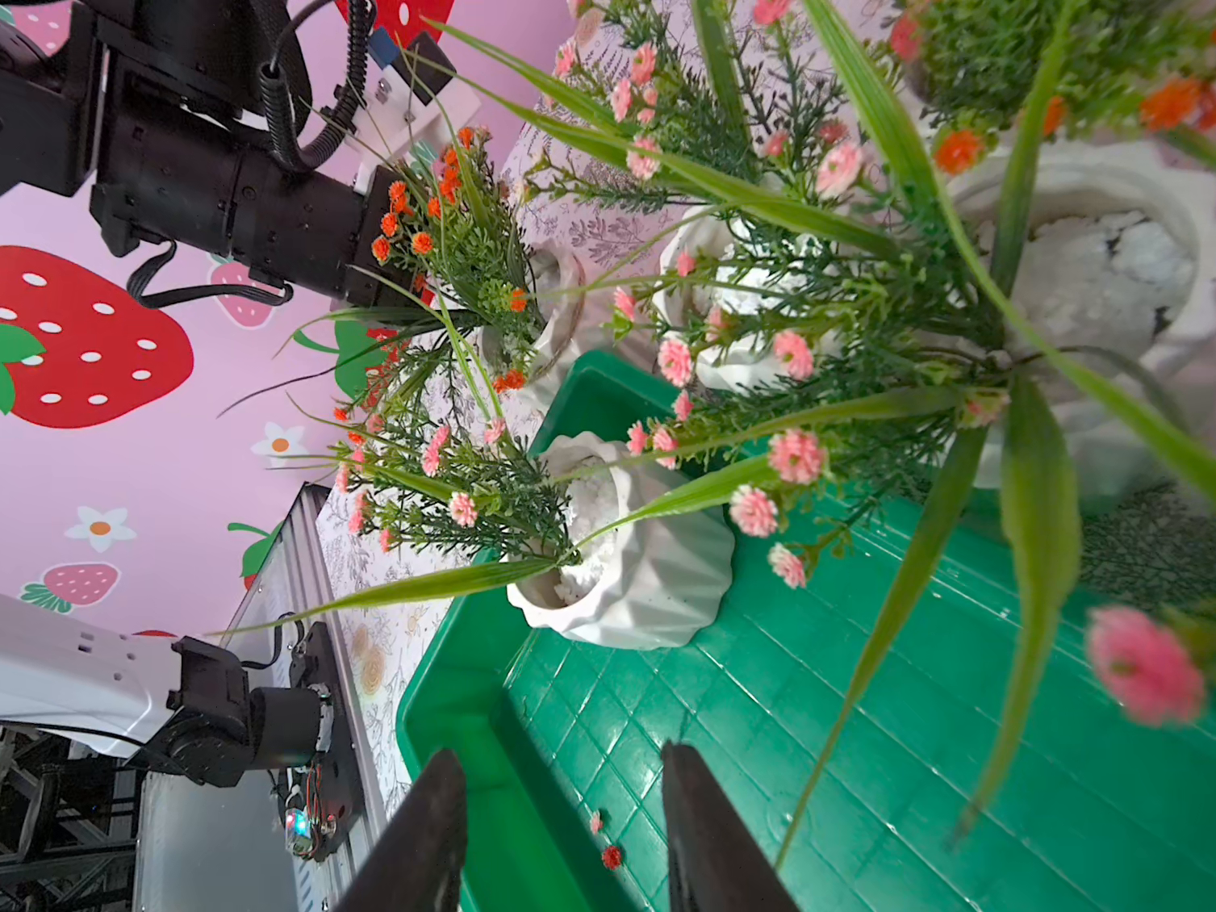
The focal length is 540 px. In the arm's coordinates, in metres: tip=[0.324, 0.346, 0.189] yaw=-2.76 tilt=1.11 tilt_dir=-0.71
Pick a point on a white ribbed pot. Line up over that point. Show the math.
White ribbed pot: at (662, 587)
Where the gripper would land: (863, 776)
Gap right in the picture ≈ -0.050 m
Gap up in the picture ≈ 0.066 m
Picture right, in the arm's axes = (cos(yaw), sin(yaw)) = (cos(-2.76), sin(-2.76)) = (-0.928, -0.372)
Picture up, in the arm's axes = (-sin(yaw), cos(yaw)) = (0.372, -0.928)
Move = gap right * picture right + gap up * picture up = -0.050 * (-0.928, -0.372) + 0.066 * (0.372, -0.928) = (0.071, -0.043) m
New position = tip + move = (0.324, 0.346) + (0.071, -0.043) = (0.395, 0.303) m
Length of the move = sqrt(0.071^2 + (-0.043)^2) = 0.083 m
Already lined up (within 0.02 m)? 0.083 >= 0.02, so no
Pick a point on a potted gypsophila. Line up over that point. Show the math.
Potted gypsophila: at (883, 405)
Where the gripper would land: (863, 776)
Gap right in the picture ≈ 0.056 m
Gap up in the picture ≈ 0.072 m
Picture right, in the arm's axes = (cos(yaw), sin(yaw)) = (cos(-2.76), sin(-2.76)) = (-0.928, -0.372)
Picture up, in the arm's axes = (-sin(yaw), cos(yaw)) = (0.372, -0.928)
Move = gap right * picture right + gap up * picture up = 0.056 * (-0.928, -0.372) + 0.072 * (0.372, -0.928) = (-0.025, -0.088) m
New position = tip + move = (0.324, 0.346) + (-0.025, -0.088) = (0.299, 0.258) m
Length of the move = sqrt((-0.025)^2 + (-0.088)^2) = 0.091 m
Already lined up (within 0.02 m)? 0.091 >= 0.02, so no
